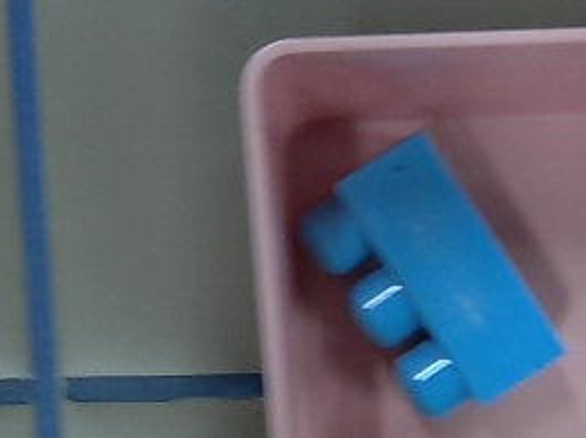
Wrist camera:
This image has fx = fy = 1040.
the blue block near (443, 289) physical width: 5.7 cm
